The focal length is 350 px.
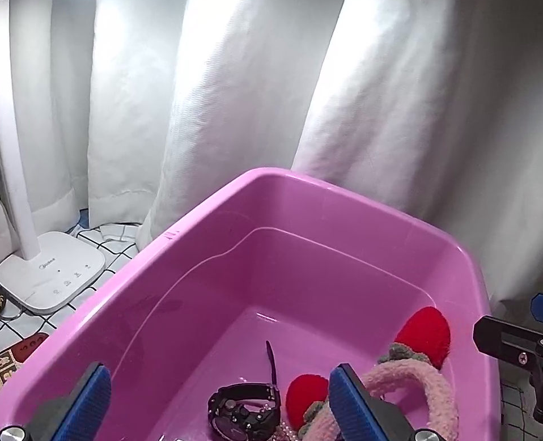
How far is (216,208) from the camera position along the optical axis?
0.940ft

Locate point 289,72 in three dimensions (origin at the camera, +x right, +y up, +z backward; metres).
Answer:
(0.025, 0.166, -0.365)

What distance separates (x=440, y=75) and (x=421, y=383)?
0.861 feet

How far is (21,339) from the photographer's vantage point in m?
0.318

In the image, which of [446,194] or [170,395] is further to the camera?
[446,194]

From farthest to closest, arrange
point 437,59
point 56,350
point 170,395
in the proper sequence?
point 170,395, point 437,59, point 56,350

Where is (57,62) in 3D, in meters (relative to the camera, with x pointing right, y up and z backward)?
(-0.289, 0.241, -0.392)

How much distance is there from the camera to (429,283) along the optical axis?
0.345 m

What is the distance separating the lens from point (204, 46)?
0.285 meters

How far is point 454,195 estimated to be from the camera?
1.248 ft

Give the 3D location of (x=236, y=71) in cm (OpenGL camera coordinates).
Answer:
(-2.9, 14.4, -31.2)

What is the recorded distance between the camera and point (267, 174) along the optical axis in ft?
1.175

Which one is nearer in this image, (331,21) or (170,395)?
(170,395)

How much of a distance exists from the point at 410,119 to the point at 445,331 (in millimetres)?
197

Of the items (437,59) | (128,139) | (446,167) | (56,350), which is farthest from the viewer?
(128,139)

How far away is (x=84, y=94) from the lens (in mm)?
456

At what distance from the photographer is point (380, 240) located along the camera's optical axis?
0.356 metres

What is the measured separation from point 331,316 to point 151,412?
0.239 meters

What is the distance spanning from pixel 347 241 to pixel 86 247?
1.204 feet

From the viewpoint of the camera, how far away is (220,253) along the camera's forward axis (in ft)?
1.053

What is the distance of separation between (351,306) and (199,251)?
207 mm

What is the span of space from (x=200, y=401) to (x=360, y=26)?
39.8 centimetres

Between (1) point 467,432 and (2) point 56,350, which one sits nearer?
(2) point 56,350
